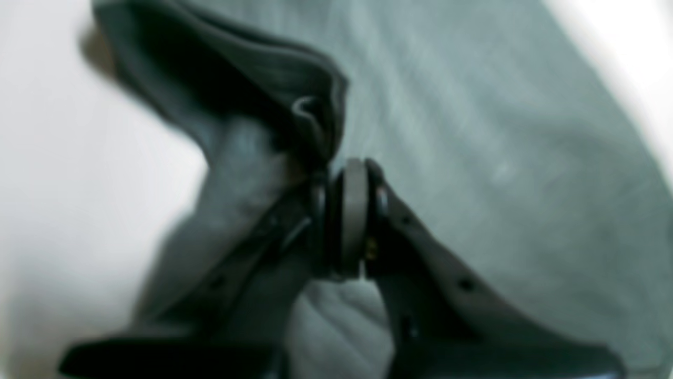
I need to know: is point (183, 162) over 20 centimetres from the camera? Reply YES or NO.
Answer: NO
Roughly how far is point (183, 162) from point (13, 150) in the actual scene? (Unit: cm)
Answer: 6.6 centimetres
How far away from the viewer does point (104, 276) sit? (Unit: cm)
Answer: 13.3 centimetres
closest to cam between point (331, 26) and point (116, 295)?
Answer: point (116, 295)
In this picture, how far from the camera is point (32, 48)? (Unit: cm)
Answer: 12.0 centimetres
